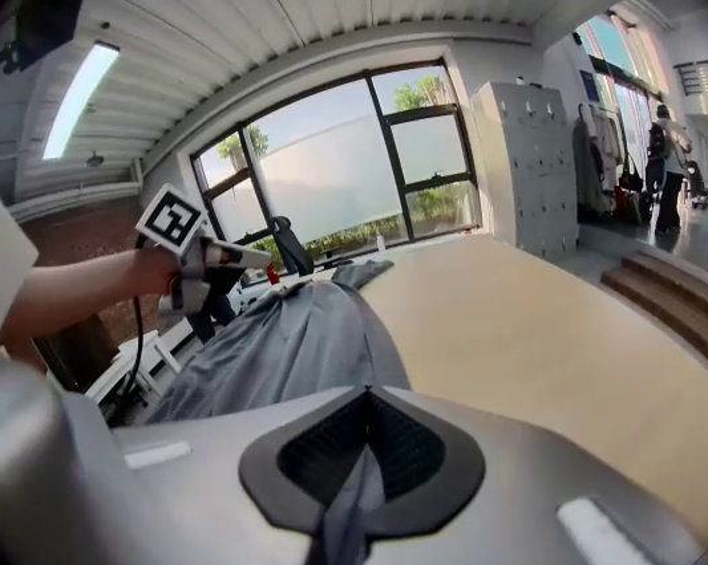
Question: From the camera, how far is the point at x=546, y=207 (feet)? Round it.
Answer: 4 feet

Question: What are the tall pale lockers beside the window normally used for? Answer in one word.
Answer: Storage

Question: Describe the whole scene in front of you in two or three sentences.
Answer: A grey piece of fabric is draped over a light-coloured table, and part of it is held in the gripper's black jaws. On the left, an arm reaches in with another device that carries a black-and-white square marker. Behind the table are a large dark-framed window and a set of pale lockers, with people standing beyond some steps on the right.

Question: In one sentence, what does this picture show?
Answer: It shows a gripper's view of grey fabric being handled on a light-coloured table in a room with a large window and lockers.

